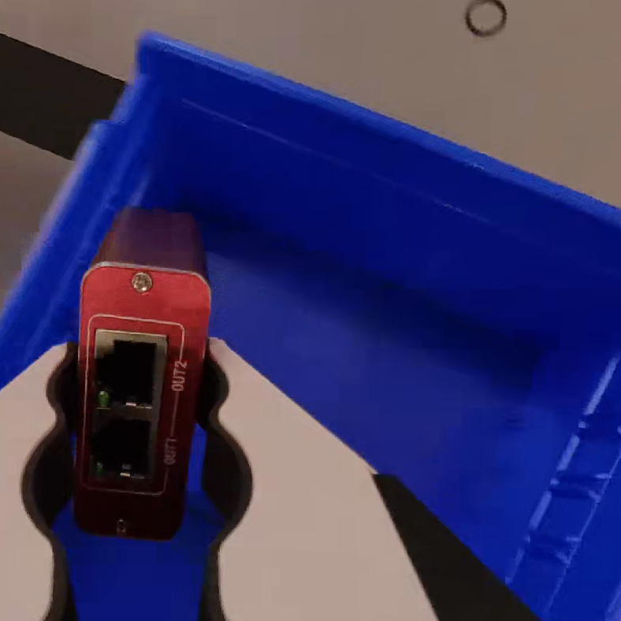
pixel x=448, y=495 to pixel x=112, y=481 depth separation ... 0.189 metres.
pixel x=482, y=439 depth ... 0.314 metres.
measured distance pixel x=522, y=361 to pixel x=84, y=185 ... 0.213 metres.
